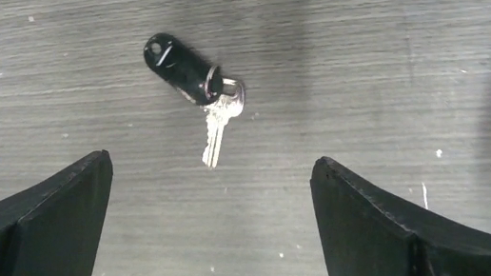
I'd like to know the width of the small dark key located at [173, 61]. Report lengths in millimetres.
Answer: Around 21mm.
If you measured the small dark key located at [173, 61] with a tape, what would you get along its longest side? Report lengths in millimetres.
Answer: Around 47mm.
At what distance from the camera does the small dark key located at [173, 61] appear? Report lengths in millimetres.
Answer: Around 217mm.
